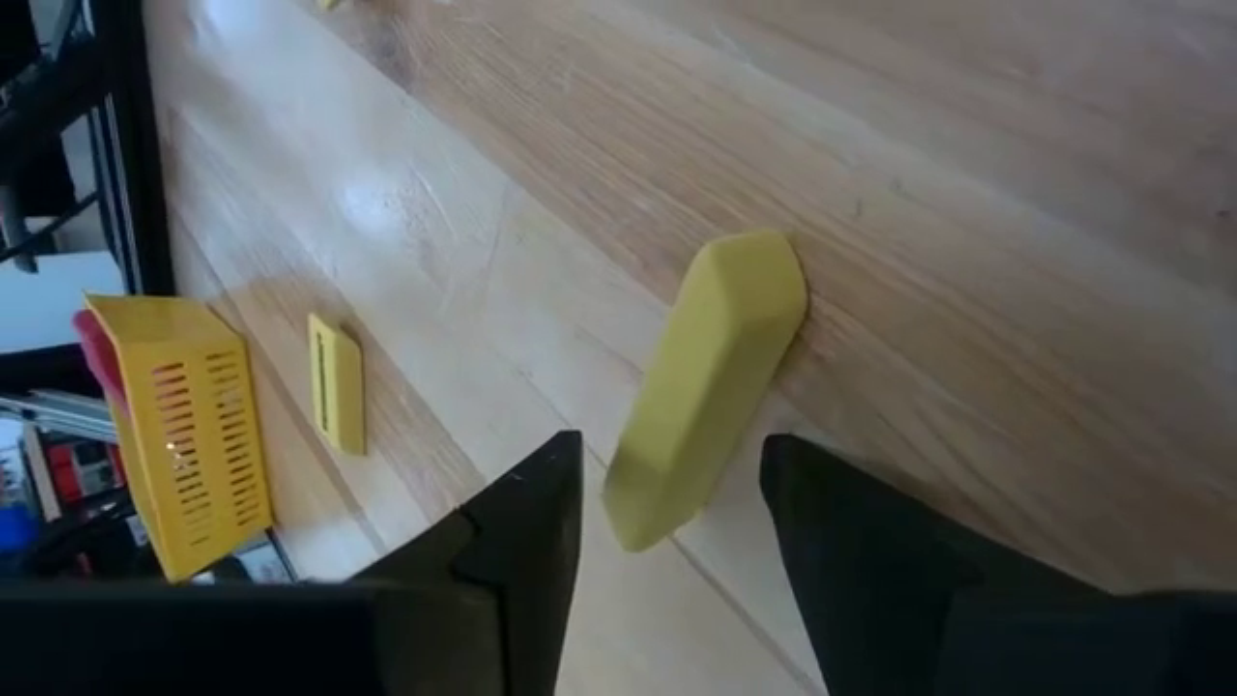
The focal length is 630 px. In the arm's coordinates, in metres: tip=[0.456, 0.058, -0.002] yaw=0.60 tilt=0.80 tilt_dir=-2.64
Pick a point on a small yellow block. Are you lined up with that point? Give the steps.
Small yellow block: at (706, 387)
Where the gripper would land if lowered vertically: (679, 457)
Error right in the picture ≈ 0.005 m
Error up in the picture ≈ 0.015 m
Picture right, in the arm's axes = (cos(yaw), sin(yaw)) = (cos(0.60), sin(0.60)) = (0.825, 0.565)
Picture up, in the arm's axes = (-sin(yaw), cos(yaw)) = (-0.565, 0.825)
Move = error right * picture right + error up * picture up = 0.005 * (0.825, 0.565) + 0.015 * (-0.565, 0.825) = (-0.004, 0.015) m
Target = tip + move = (0.456, 0.058) + (-0.004, 0.015) = (0.452, 0.073) m
Length of the move = sqrt((-0.004)^2 + 0.015^2) = 0.016 m
Lined up (within 0.02 m)? 0.016 < 0.02, so yes
